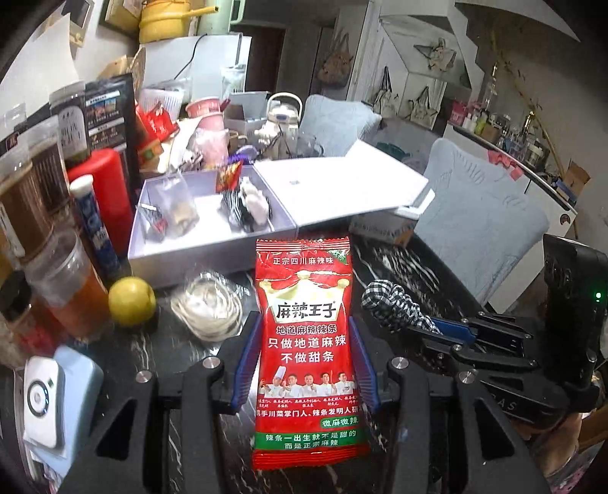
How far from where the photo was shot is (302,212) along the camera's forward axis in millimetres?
329

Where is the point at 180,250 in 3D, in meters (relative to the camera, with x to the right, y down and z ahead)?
(-0.143, 0.002, 0.243)

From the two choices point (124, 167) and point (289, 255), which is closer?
point (289, 255)

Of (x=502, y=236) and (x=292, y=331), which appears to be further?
(x=502, y=236)

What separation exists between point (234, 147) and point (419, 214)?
491 millimetres

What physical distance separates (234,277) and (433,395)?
0.276m

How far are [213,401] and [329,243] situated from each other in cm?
11.3

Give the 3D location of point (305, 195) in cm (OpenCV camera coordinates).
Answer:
(0.3, -8.0, 36.2)

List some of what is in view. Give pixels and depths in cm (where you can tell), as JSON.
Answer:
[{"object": "blue tube", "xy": [92, 224]}, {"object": "red canister", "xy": [103, 189]}, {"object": "clear bag", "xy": [207, 308]}, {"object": "red snack packet", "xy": [307, 342], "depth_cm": 11.0}, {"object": "clear pouch", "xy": [178, 205]}, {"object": "open white box", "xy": [213, 243], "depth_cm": 26.0}]

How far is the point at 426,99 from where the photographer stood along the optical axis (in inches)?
76.79

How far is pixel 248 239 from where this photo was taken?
11.09 inches

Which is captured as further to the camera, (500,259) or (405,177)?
(500,259)

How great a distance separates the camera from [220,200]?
42.8 centimetres

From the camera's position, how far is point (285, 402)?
0.303 feet

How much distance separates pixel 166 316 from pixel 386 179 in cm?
44.3

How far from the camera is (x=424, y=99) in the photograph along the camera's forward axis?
76.94 inches

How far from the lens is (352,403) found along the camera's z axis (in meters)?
0.092

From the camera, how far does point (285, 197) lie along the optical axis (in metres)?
0.356
